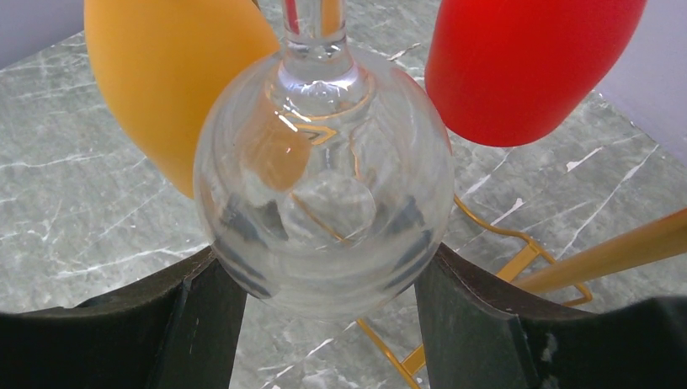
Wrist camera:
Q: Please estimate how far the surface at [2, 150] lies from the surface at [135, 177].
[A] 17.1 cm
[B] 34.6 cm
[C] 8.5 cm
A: [A] 17.1 cm
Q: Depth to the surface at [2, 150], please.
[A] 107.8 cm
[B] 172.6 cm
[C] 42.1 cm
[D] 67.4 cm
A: [C] 42.1 cm
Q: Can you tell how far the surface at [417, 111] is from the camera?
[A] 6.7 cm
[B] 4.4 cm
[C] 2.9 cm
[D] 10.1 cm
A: [D] 10.1 cm
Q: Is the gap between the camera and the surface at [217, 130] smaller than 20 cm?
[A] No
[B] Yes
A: [B] Yes
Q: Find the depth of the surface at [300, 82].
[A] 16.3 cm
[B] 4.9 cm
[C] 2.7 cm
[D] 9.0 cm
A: [D] 9.0 cm
